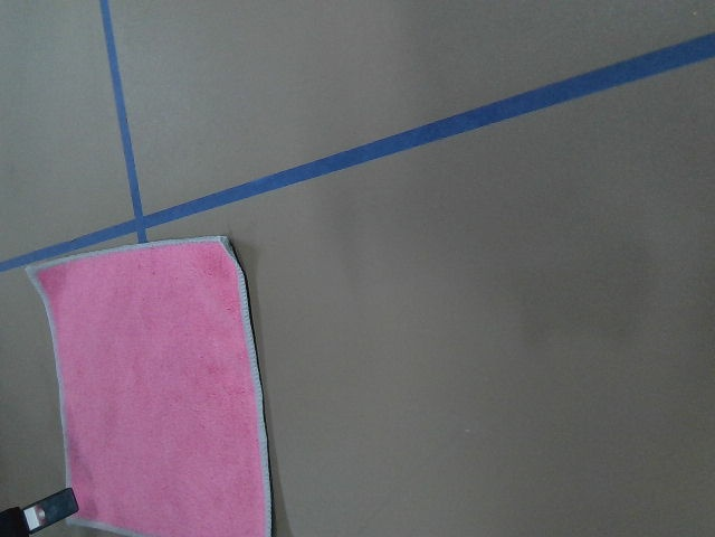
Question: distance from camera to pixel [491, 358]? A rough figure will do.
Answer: 27 cm

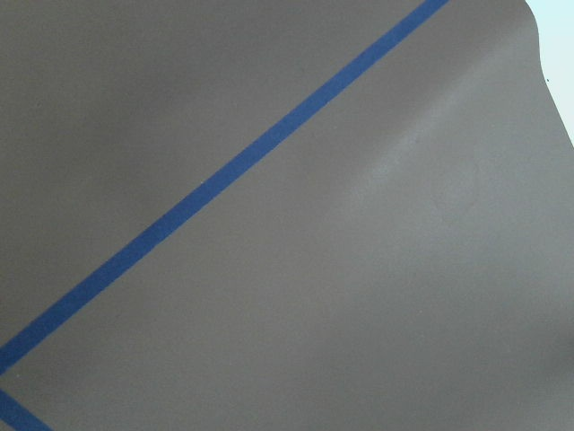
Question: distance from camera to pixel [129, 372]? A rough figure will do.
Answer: 22 cm

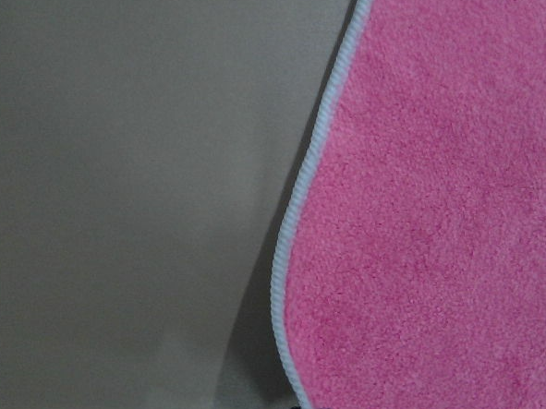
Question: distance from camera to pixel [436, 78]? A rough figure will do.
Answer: 18 cm

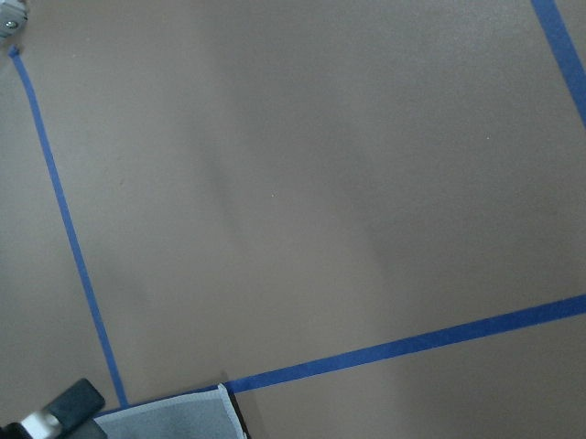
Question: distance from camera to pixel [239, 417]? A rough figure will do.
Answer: 32 cm

